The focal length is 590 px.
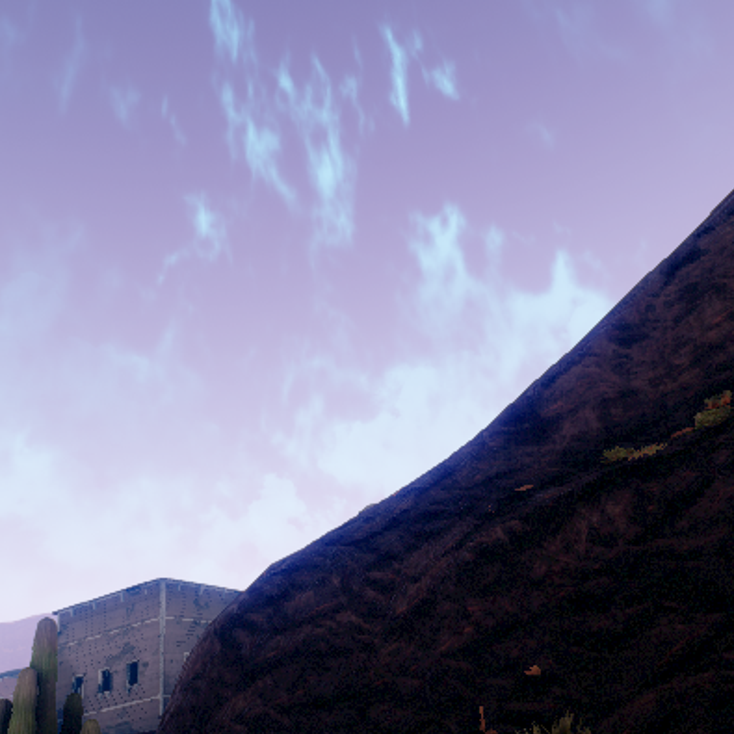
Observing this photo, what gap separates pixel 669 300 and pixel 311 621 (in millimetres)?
10415

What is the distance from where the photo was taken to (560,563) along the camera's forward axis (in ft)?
27.3

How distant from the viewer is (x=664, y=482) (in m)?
8.20

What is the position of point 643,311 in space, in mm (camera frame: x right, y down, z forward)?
(6464, -1234, 13629)

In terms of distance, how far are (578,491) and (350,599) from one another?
482 centimetres

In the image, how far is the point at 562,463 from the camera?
37.4 ft

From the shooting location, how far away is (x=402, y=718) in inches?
296

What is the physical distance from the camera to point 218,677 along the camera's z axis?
11.0 metres

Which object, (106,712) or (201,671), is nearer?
(201,671)

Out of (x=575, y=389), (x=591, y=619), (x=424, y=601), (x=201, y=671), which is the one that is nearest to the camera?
(x=591, y=619)

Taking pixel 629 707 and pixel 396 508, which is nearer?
pixel 629 707

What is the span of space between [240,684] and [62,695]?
29.9 m

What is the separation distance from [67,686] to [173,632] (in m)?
7.07

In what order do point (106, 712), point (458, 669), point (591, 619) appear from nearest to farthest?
point (591, 619), point (458, 669), point (106, 712)

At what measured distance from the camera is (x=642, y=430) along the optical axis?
11.1 m

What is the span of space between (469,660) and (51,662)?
6.82m

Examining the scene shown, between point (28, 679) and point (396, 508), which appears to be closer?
point (28, 679)

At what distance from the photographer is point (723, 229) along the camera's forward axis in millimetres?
13336

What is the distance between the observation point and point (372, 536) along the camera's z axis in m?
12.8

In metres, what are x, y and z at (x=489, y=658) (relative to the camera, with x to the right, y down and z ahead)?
(1.69, 4.02, 7.65)

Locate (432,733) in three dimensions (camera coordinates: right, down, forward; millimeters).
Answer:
(821, 4606, 6935)

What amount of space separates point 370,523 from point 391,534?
128cm

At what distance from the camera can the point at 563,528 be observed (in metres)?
8.74
